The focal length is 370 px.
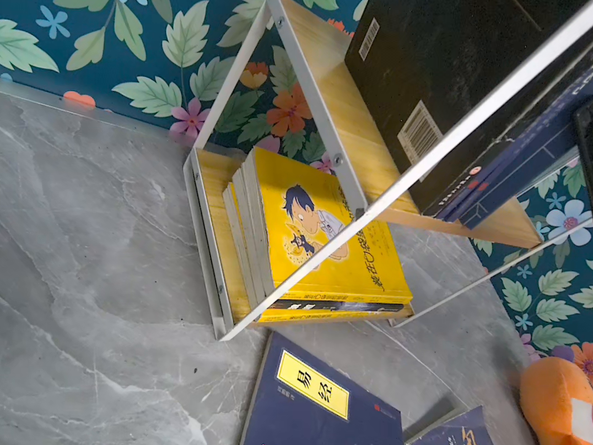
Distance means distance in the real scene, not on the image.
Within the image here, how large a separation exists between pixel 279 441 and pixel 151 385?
12.4 cm

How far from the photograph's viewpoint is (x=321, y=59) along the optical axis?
0.972 feet

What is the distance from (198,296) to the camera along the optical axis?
35.9cm

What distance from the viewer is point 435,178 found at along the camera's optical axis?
245 mm

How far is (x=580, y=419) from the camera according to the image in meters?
0.550

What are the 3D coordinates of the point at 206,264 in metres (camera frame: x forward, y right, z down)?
(0.380, -0.096, 0.043)

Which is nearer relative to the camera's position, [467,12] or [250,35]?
[467,12]

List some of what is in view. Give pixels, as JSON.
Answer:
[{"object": "yellow cartoon-boy book", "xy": [324, 235]}]

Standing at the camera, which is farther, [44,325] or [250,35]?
[250,35]

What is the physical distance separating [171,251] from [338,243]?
0.201 m

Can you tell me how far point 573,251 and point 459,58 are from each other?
755mm

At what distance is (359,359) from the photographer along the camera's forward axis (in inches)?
17.84

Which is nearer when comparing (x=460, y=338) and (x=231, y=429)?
(x=231, y=429)

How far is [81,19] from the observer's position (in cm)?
36.8

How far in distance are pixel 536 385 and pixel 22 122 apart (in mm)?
771

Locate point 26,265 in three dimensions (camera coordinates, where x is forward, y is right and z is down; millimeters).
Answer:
(279, -217, 33)

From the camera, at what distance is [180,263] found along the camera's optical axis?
36.8cm

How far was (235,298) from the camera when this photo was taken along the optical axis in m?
0.338
